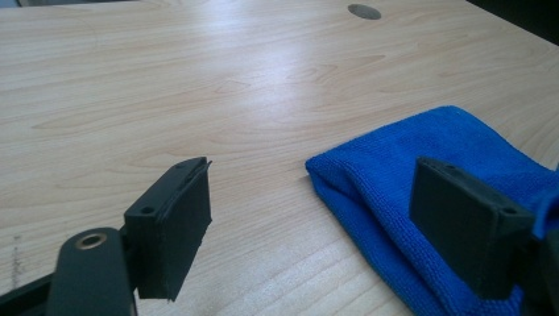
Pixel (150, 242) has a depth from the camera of 6.6 centimetres.
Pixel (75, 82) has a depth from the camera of 22.1 centimetres.
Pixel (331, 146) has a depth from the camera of 21.7 centimetres.
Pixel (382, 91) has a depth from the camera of 27.6 centimetres.
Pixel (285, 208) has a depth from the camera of 17.6 centimetres.
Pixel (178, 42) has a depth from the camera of 27.9 centimetres.
